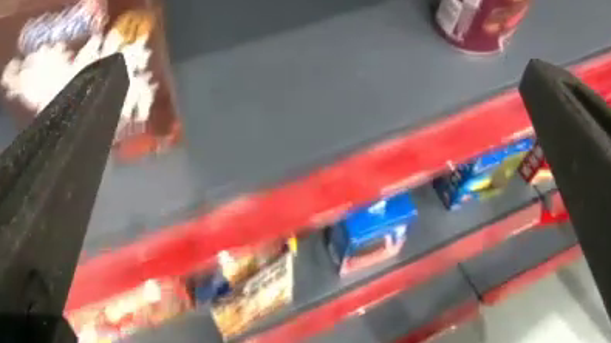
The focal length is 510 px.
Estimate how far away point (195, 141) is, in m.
0.353
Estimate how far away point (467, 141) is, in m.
0.394
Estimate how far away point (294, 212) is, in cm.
35.2
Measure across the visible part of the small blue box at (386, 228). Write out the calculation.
Real span ≈ 13.0 cm
Endpoints: (329, 253), (417, 215)
Span in pixels = sqrt((417 - 329)^2 + (253 - 215)^2) = 96 px
